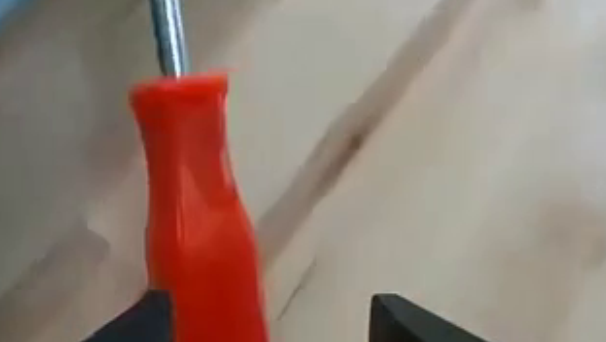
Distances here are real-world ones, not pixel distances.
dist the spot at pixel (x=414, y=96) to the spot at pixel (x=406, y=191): 2.9cm.
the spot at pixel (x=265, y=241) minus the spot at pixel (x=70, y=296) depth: 2.8cm.
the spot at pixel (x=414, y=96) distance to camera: 19.0cm.
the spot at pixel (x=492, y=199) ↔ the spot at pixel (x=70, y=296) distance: 13.1cm.
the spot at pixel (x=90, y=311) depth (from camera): 12.8cm.
